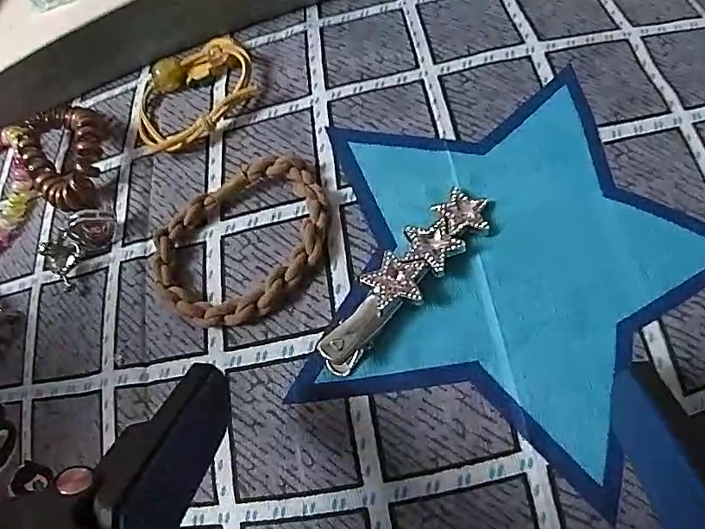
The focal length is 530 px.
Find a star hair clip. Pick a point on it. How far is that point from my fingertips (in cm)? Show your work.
Where the fingertips would meet: pixel (422, 374), depth ≈ 12.9 cm
Star hair clip: pixel (396, 283), depth ≈ 13.8 cm
Ahead = object depth - fingertip depth = 13.8 - 12.9 = 0.9 cm
Right of the fingertips ≈ -0.7 cm
Down from the fingertips ≈ -2.2 cm
Total distance = sqrt(ahead^2 + right^2 + down^2) = sqrt(0.9^2 + (-0.7)^2 + (-2.2)^2) = 2.5 cm
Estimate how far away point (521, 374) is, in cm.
12.9
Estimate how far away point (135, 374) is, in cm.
13.9
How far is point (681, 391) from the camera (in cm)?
12.0
